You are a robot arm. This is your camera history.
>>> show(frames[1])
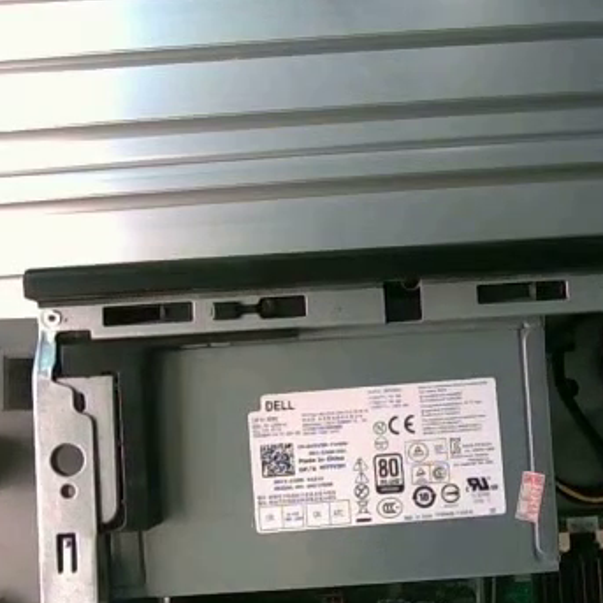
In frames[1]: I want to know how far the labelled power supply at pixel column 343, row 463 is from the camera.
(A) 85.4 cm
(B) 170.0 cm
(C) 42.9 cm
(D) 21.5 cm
(D)
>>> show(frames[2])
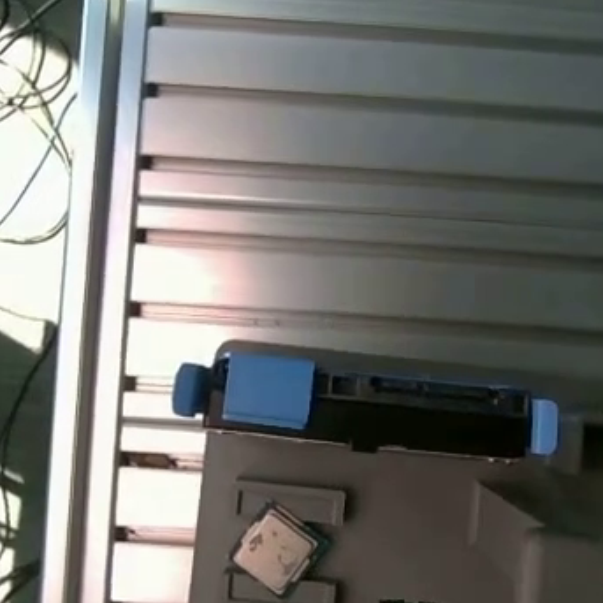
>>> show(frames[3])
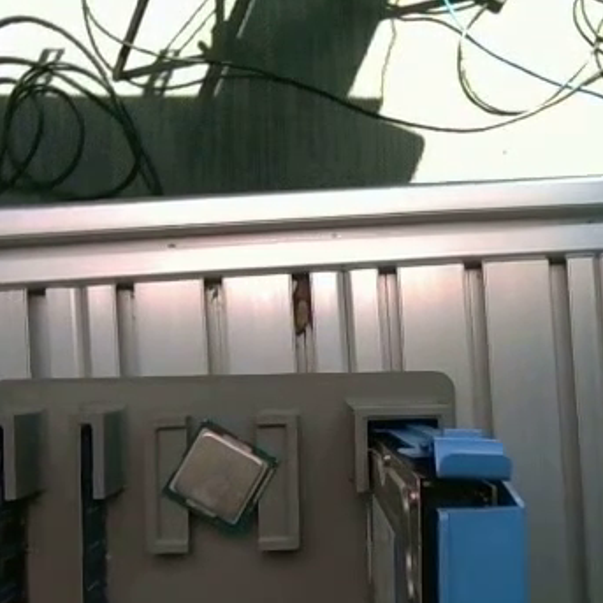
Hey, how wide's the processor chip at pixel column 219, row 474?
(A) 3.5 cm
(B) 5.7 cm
(A)
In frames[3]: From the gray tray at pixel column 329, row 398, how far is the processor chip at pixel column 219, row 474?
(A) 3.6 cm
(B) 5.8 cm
(B)
